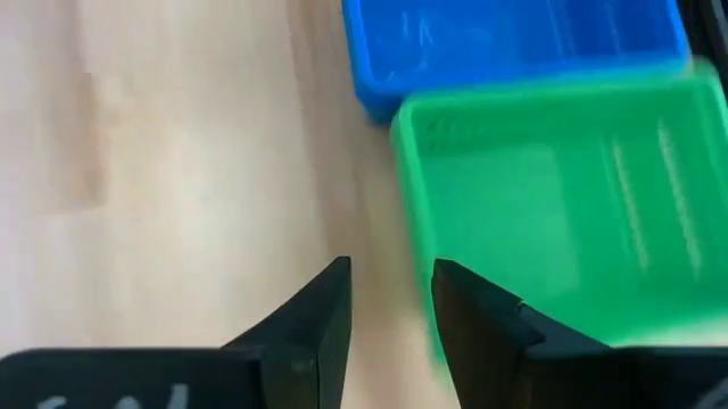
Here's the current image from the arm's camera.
How far is the green basket @ column 564, row 182 displaced sideways from the gripper fingers?
Right 11.0 centimeters
how far ahead along the gripper direction is the green basket @ column 564, row 182
11.5 centimeters
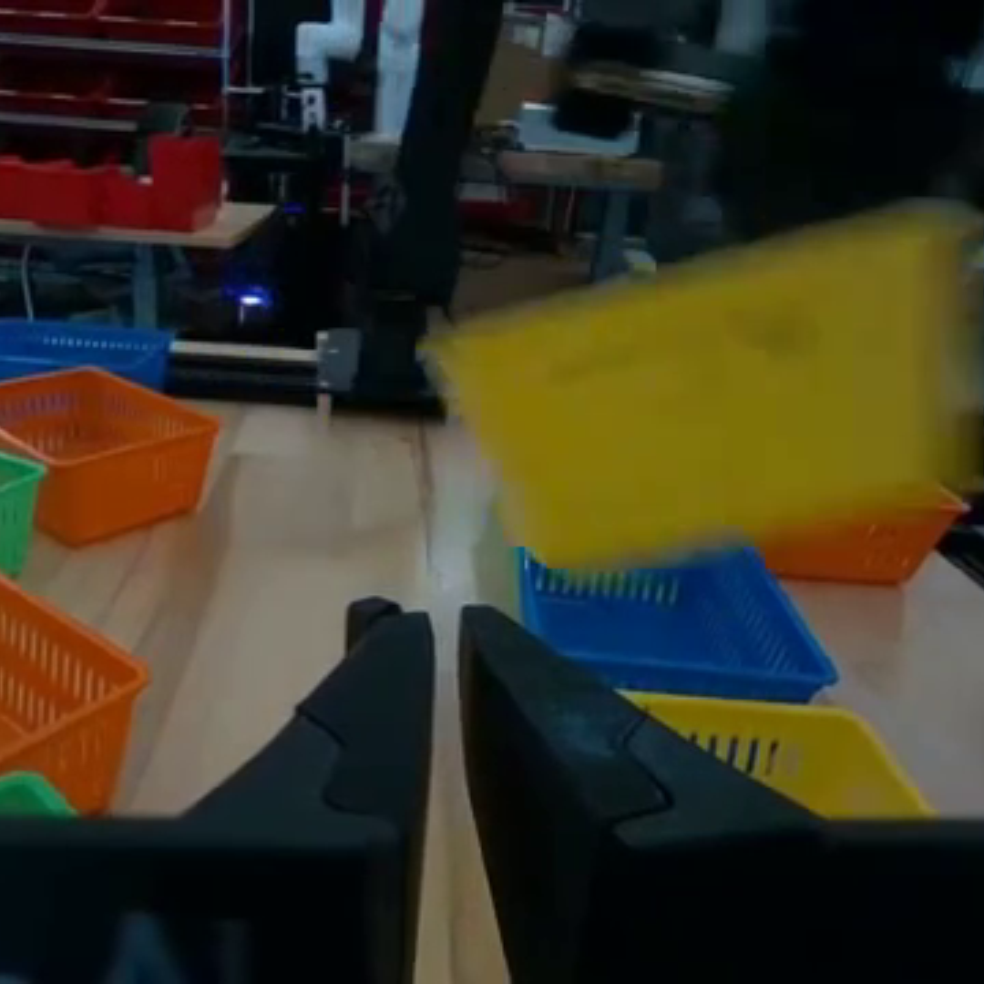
How far is the yellow basket @ column 804, row 750 displaced sideways from the gripper fingers?
Right 14.0 centimeters
how far ahead along the gripper direction is the blue basket @ column 690, row 630
31.7 centimeters
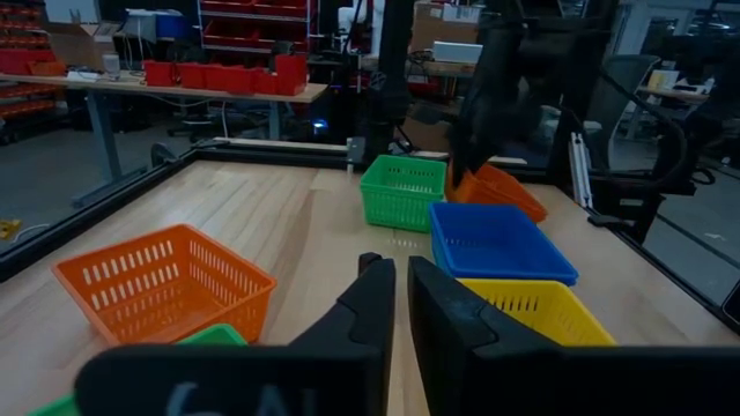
How far is the blue basket @ column 489, row 243 displaced sideways from the gripper fingers?
Right 13.9 centimeters
how far ahead along the gripper direction is the blue basket @ column 489, row 243
34.3 centimeters
